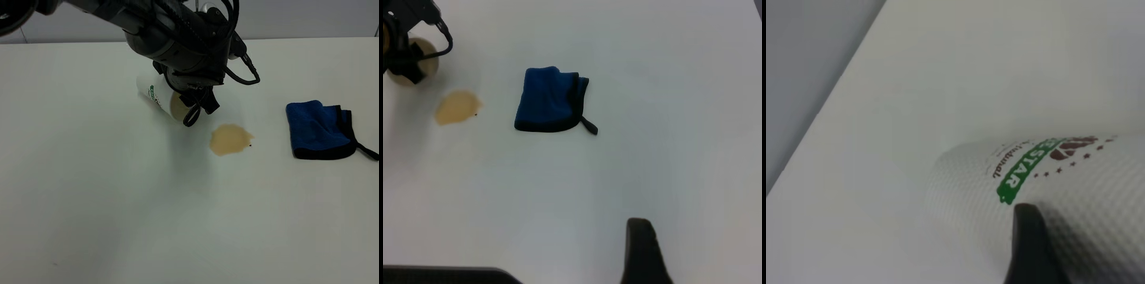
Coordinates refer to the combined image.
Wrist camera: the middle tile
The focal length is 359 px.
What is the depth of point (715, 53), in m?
0.639
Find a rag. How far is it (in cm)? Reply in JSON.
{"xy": [549, 97], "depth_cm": 59.0}
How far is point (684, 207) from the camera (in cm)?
49.2
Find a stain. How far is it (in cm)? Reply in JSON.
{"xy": [457, 106], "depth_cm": 60.2}
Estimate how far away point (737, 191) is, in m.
0.501
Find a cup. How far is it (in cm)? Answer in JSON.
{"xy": [428, 65], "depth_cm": 59.8}
